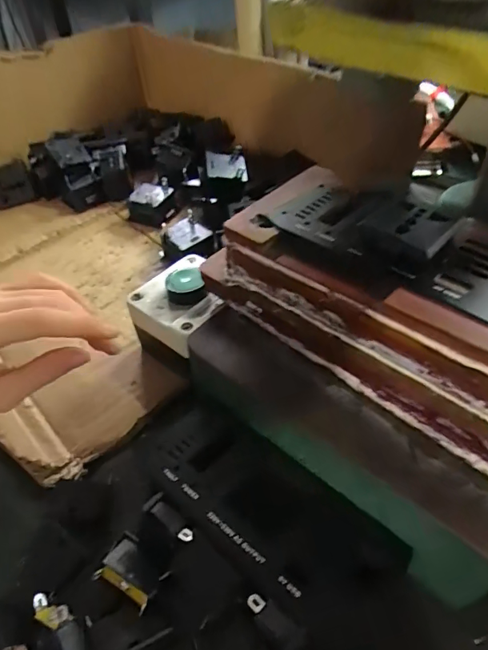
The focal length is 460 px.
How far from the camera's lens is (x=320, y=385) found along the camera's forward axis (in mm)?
248

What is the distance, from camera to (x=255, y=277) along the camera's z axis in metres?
0.263

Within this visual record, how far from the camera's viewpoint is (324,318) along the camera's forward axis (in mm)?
244

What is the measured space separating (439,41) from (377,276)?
0.102 m

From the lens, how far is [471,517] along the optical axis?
19.4 cm

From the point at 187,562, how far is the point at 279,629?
54mm

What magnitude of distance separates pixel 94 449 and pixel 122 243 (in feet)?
0.694

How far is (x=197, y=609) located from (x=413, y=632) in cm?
10.2

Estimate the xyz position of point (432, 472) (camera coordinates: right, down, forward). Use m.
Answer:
(0.086, 0.068, 0.208)

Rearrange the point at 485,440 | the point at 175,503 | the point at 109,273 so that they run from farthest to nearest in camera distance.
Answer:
the point at 109,273
the point at 175,503
the point at 485,440

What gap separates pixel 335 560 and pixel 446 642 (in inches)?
2.42

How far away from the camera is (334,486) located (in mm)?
240

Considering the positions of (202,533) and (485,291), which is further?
(202,533)

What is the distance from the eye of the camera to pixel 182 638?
215 millimetres

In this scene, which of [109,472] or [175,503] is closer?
[175,503]

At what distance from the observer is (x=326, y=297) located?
9.17 inches

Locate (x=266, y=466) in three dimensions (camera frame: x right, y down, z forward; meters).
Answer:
(0.012, 0.076, 0.245)

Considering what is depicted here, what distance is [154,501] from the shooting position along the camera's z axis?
237 mm

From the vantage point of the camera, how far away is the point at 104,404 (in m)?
0.314

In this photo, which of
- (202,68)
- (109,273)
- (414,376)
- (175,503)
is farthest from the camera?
(202,68)

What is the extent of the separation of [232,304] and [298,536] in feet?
0.446

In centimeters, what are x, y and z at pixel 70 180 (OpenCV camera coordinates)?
(-16.9, -14.0, 44.3)
